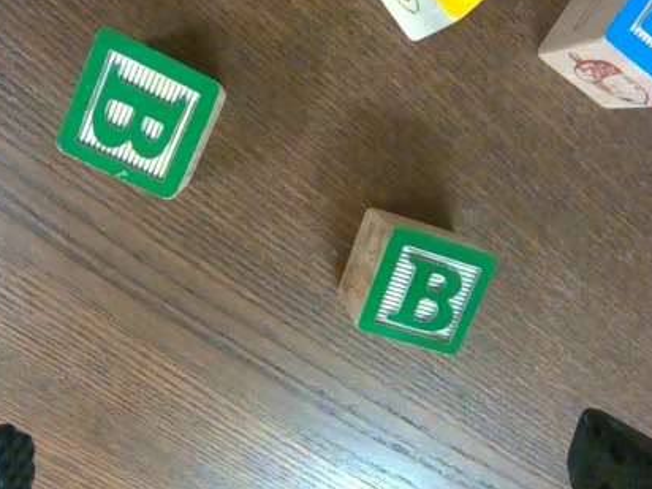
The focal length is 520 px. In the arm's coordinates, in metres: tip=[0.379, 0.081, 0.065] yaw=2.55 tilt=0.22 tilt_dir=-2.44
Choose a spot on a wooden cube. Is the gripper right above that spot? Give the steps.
Wooden cube: at (428, 7)
Going straight down, the gripper lands at: (269, 318)
Gap right in the picture ≈ 0.038 m
Gap up in the picture ≈ 0.088 m
Picture right, in the arm's axes = (cos(yaw), sin(yaw)) = (cos(2.55), sin(2.55)) = (-0.830, 0.558)
Picture up, in the arm's axes = (-sin(yaw), cos(yaw)) = (-0.558, -0.830)
Move = gap right × picture right + gap up × picture up = 0.038 × (-0.830, 0.558) + 0.088 × (-0.558, -0.830) = (-0.081, -0.052) m
Target = tip + move = (0.379, 0.081) + (-0.081, -0.052) = (0.298, 0.029) m
Distance to move = √((-0.081)² + (-0.052)²) = 0.096 m
Lined up (within 0.02 m)? 0.096 ≥ 0.02, so no
